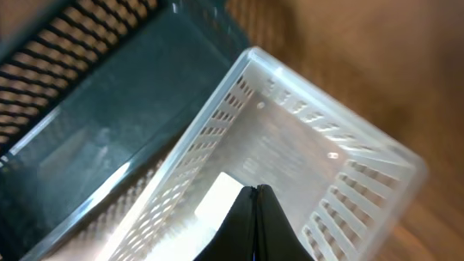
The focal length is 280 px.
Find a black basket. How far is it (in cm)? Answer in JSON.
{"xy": [80, 120], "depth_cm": 26.3}
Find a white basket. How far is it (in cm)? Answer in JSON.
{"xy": [345, 180], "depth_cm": 23.8}
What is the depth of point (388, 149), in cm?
17.1
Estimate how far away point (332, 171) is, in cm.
24.6
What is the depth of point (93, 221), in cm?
25.4
